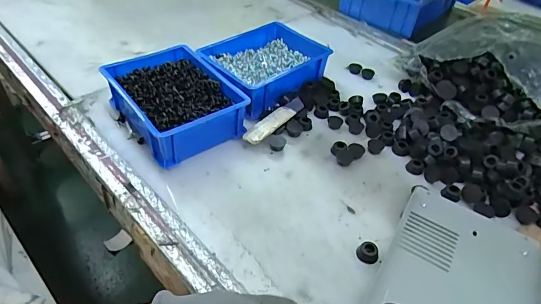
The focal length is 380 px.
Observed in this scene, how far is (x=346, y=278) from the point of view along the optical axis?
0.412 meters

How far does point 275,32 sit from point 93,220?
1015 mm

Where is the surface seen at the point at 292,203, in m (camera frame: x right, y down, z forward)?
(0.027, 0.066, 0.484)

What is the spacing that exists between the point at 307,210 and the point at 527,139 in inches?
13.77

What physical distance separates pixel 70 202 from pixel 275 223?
1178 mm

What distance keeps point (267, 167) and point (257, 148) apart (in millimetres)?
37

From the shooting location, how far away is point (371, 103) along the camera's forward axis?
2.125 feet

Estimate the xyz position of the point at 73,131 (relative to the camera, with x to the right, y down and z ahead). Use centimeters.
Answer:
(-28.7, -3.0, 55.2)

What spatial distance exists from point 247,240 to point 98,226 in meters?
1.079

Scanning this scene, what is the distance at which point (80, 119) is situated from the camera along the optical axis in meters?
0.567

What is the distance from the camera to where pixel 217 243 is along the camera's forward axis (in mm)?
432

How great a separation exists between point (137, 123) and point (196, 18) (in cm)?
43.1

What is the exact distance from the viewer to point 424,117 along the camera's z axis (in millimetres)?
588

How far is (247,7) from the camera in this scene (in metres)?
0.928

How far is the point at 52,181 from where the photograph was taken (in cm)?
140.7

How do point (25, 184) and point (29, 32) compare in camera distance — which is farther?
point (25, 184)

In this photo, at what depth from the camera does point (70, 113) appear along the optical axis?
57.4cm

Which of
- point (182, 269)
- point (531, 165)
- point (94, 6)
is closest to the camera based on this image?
point (182, 269)

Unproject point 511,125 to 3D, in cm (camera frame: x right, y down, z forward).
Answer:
(35.2, -3.9, 55.4)

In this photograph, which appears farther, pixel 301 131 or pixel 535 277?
pixel 301 131

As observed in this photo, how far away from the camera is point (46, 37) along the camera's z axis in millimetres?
728

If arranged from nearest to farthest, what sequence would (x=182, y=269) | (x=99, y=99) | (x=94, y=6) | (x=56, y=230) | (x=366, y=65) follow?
1. (x=182, y=269)
2. (x=99, y=99)
3. (x=366, y=65)
4. (x=94, y=6)
5. (x=56, y=230)

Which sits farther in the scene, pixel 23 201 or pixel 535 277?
pixel 23 201
